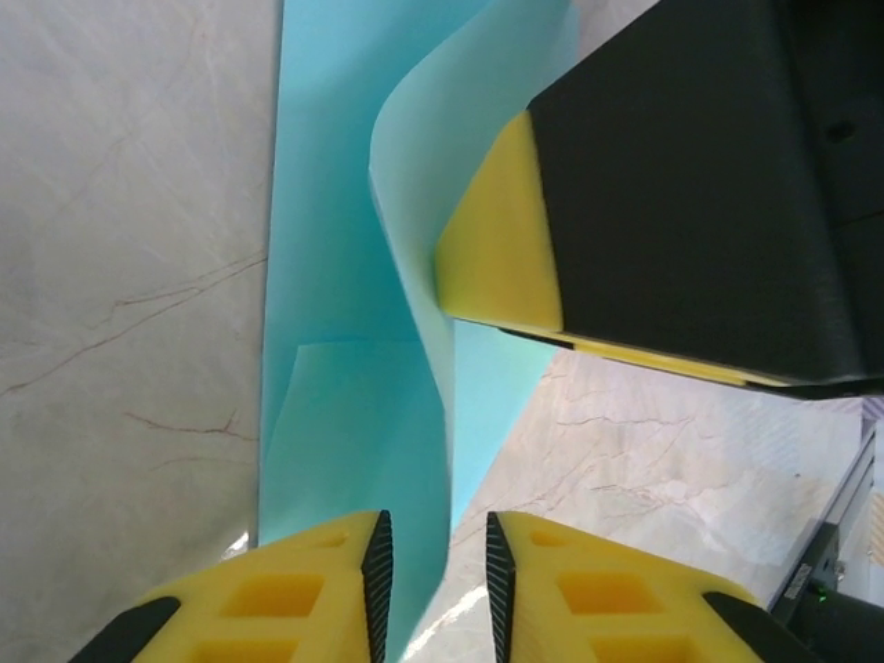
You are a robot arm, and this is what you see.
For the next grasp on the paper at (347,276), shift left or shift right? left
Given the wrist camera frame, should the end effector be moved up or down to point directly at the paper at (347,276)? up
how far do I still have to push forward to be even with the paper at (347,276)
(Unit: centimeters) Digits only. 3.5
